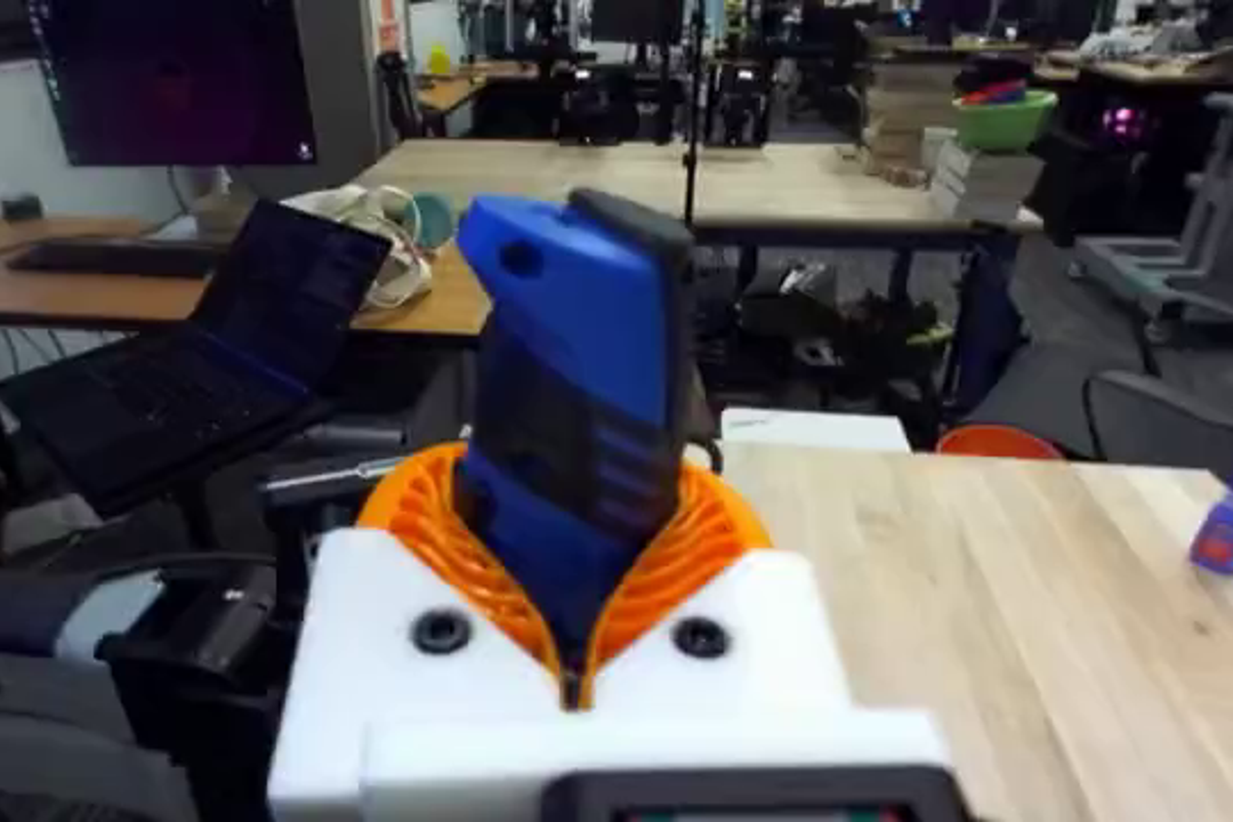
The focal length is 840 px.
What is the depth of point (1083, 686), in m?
0.589
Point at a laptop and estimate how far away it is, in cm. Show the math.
Pixel: (154, 409)
Edges: (65, 469), (387, 241)
Apparent span = sqrt((387 - 65)^2 + (469 - 241)^2) = 395 px
Physical span: about 41.0 cm
Distance from the camera = focal length * physical span / apparent span = 840 * 41.0 / 395 = 87.2 cm
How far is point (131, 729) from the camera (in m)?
0.370
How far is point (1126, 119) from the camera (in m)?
4.373
